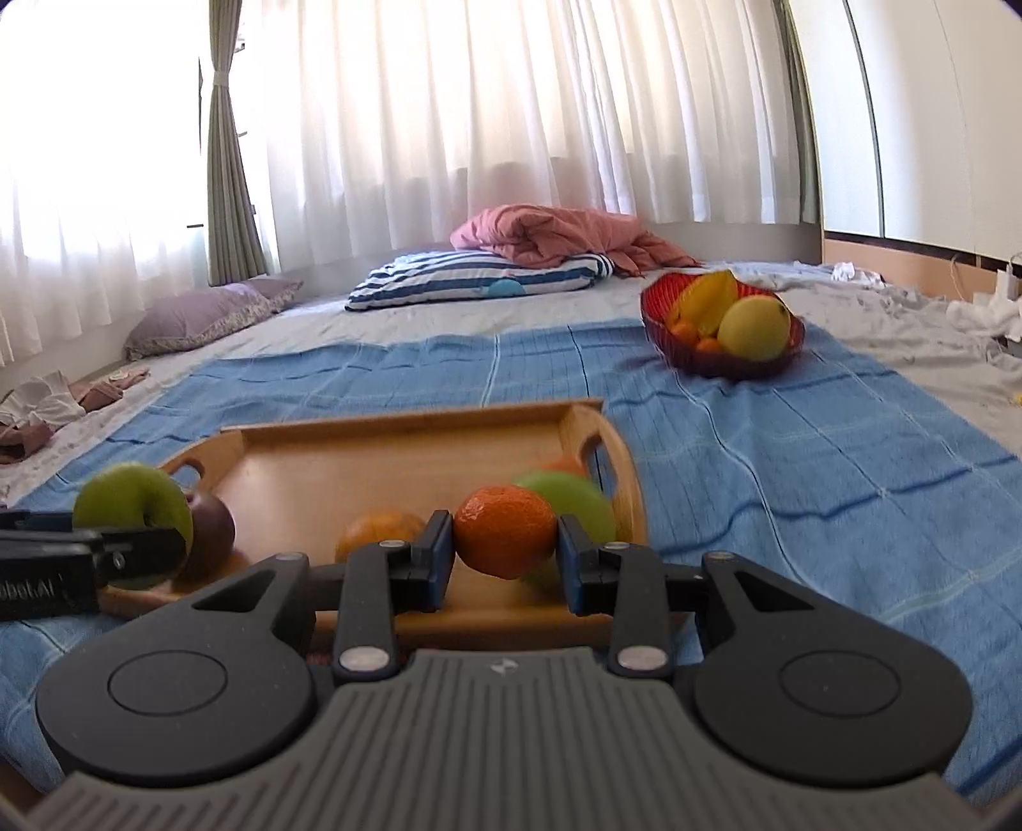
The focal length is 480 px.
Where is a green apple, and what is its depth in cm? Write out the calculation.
Location: (569, 495)
Edges: (538, 471), (616, 529)
Span in the image = √((616 - 538)² + (529 - 471)²) = 97 px
Real span ≈ 4.5 cm
Depth = focal length × real span / span in the image = 480 × 4.5 / 97 = 22.3 cm
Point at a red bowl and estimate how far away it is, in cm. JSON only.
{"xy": [658, 298], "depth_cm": 59.3}
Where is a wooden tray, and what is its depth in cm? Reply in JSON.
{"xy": [296, 483], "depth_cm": 35.0}
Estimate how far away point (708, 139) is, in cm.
146.4
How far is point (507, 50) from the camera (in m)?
1.404
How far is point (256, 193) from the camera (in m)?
1.602
